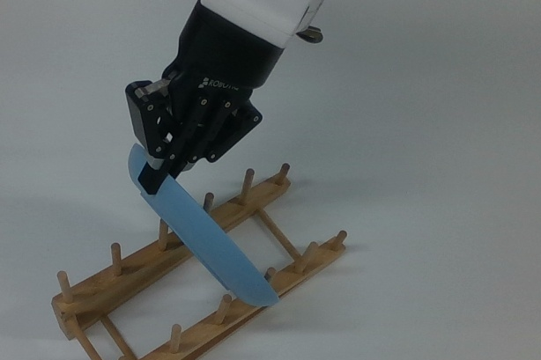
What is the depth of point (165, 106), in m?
0.611
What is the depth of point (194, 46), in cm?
57.0
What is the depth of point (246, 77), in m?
0.571
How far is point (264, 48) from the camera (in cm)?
56.2
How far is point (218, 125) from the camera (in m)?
0.623
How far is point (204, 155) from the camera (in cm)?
64.8
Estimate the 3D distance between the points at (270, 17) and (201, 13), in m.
0.086
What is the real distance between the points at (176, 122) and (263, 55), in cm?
9.5
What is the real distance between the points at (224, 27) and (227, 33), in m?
0.004
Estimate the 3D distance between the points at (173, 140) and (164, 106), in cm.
3.0
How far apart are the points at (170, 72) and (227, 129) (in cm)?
8.5
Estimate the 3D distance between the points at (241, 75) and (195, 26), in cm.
4.9
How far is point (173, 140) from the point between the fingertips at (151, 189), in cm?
6.3
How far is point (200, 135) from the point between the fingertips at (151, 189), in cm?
6.9
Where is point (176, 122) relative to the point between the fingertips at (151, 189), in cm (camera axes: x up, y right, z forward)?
5.3, 2.0, -4.0
